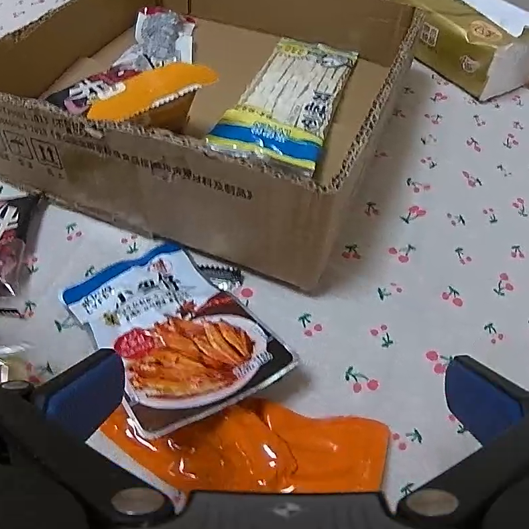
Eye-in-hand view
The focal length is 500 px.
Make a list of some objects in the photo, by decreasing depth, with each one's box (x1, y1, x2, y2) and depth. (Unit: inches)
yellow and blue snack bag: [206, 38, 358, 176]; 12.3 in
dark red snack packet: [46, 67, 139, 115]; 12.2 in
orange food packet: [87, 62, 218, 130]; 10.0 in
white and black food packet: [61, 244, 297, 437]; 8.3 in
orange snack bag: [101, 399, 390, 493]; 7.7 in

